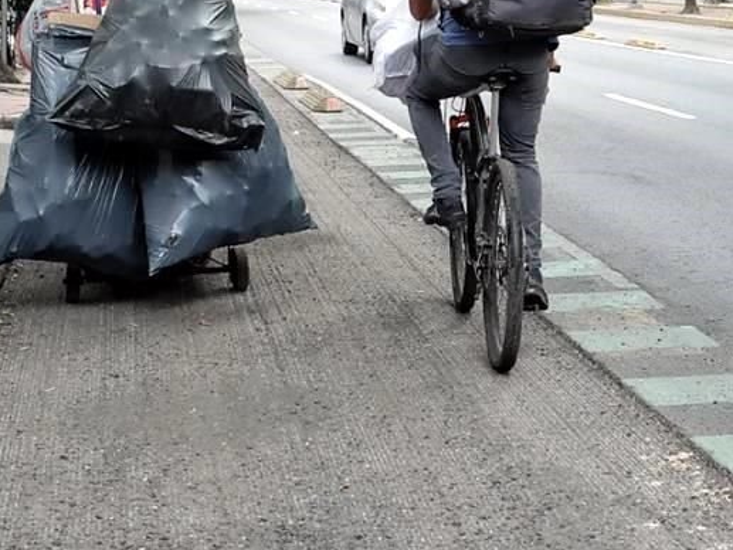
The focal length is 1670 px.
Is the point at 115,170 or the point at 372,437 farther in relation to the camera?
the point at 115,170

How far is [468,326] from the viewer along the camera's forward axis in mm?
7067

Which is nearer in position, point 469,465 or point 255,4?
point 469,465

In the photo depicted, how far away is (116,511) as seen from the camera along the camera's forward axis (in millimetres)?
4753

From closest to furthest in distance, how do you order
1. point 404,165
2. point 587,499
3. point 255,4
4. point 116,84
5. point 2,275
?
1. point 587,499
2. point 116,84
3. point 2,275
4. point 404,165
5. point 255,4

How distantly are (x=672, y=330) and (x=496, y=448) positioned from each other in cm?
181

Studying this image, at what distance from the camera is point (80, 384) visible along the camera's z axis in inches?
243

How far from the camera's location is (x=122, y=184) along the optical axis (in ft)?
23.8

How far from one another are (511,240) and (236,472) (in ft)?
4.94

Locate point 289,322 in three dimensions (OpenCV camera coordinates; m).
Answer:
(-0.33, 0.20, 7.19)

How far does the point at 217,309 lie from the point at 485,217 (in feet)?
5.06

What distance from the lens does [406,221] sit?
32.7 ft

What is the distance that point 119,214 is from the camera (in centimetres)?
721

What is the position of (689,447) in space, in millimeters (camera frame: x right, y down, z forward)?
(1015, 541, 5309)

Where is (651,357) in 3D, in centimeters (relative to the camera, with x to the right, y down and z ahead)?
(109, 32, 644)

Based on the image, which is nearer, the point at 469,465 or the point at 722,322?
the point at 469,465

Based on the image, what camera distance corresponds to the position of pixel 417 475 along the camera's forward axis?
5.08 meters

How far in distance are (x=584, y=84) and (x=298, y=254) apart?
11590mm

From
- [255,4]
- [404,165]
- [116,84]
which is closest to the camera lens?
[116,84]

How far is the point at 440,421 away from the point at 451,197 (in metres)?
1.52

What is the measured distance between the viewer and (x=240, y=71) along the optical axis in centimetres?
732

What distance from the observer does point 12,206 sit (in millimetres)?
7109

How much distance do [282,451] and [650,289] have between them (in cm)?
302
